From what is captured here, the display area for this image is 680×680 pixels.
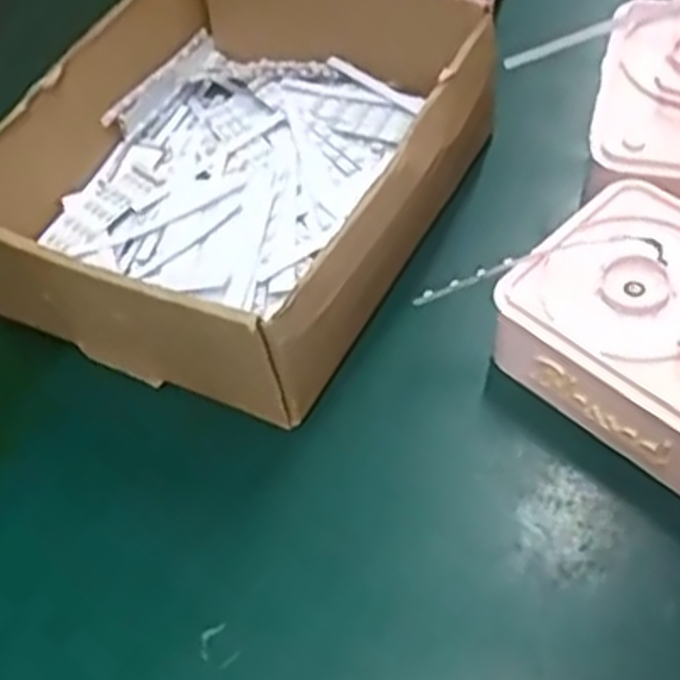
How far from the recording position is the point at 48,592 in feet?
1.277

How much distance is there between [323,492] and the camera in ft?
1.296

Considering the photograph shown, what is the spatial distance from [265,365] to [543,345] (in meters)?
0.108

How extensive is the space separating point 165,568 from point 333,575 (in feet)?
0.212

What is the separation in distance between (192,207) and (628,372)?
220 mm

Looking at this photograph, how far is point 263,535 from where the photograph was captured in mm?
387

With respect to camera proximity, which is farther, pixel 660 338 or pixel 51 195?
pixel 51 195

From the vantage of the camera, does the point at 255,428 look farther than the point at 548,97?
No

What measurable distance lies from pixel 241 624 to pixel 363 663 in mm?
48

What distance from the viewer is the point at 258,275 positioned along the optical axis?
44.5cm

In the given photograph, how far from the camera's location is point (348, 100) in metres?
0.514

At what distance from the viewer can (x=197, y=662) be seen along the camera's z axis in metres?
0.363

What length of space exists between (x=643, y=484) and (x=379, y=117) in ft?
0.747

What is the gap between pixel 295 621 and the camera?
14.49 inches

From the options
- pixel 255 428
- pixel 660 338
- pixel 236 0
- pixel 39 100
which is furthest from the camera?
pixel 236 0

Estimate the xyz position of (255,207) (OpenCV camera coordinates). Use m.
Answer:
(-0.038, -0.060, 0.463)

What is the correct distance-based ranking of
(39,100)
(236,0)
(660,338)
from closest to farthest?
(660,338), (39,100), (236,0)

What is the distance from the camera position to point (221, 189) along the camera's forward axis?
48.0 cm

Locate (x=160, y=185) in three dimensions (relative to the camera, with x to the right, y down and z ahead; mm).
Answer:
(-86, -74, 496)

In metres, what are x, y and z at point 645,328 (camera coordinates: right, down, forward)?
(0.118, -0.005, 0.378)

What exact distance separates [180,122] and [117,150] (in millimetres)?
40

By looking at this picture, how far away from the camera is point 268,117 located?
1.686 feet

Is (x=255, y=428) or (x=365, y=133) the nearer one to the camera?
(x=255, y=428)
